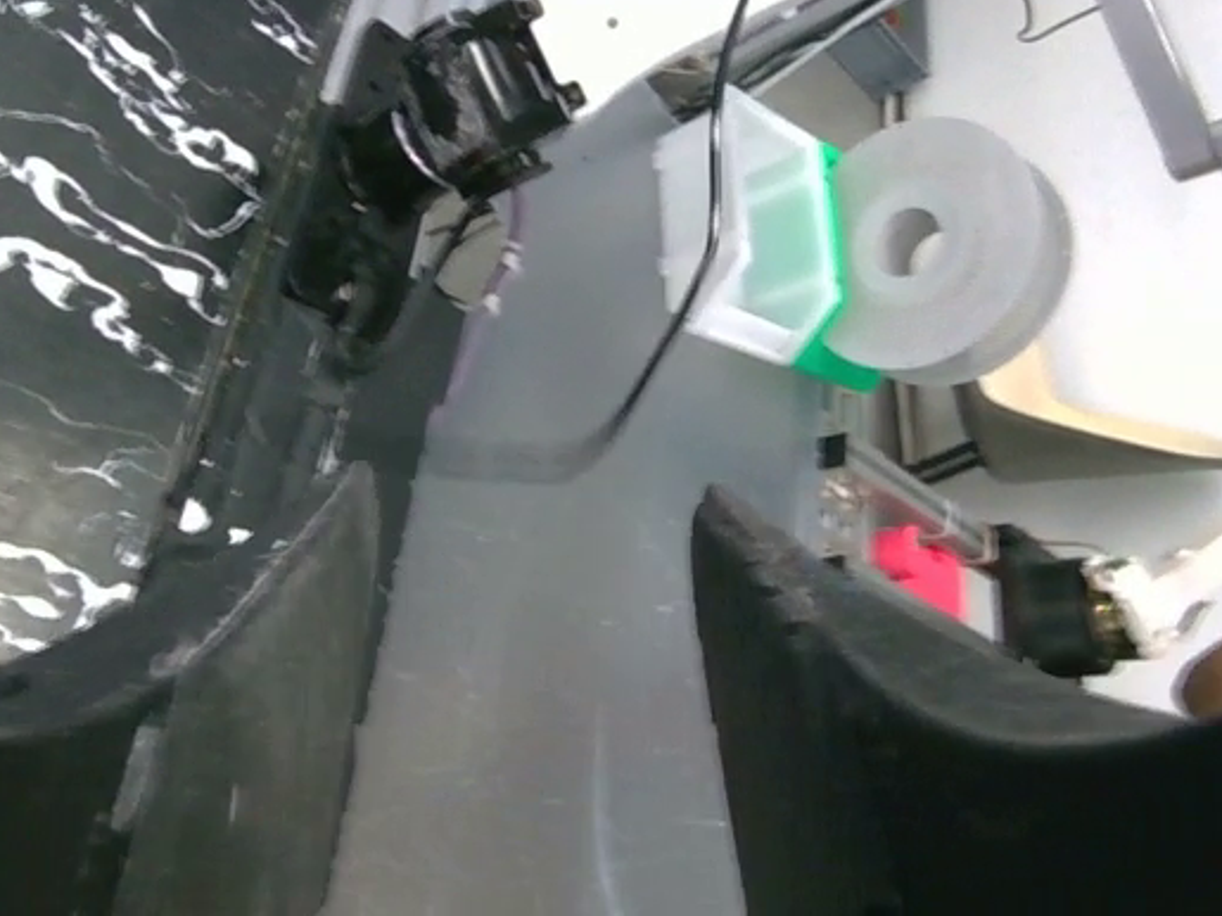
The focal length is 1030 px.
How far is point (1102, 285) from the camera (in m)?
2.345
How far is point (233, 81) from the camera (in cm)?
55.0
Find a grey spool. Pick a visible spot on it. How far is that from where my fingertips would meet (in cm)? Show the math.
Where the fingertips would meet: at (522, 479), depth ≈ 14.9 cm
Grey spool: at (952, 297), depth ≈ 75.0 cm
Ahead = object depth - fingertip depth = 75.0 - 14.9 = 60.1 cm
Right of the fingertips ≈ 30.5 cm
Down from the fingertips ≈ -6.1 cm
Straight-line distance = sqrt(ahead^2 + right^2 + down^2) = sqrt(60.1^2 + 30.5^2 + (-6.1)^2) = 67.7 cm
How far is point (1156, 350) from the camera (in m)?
2.179
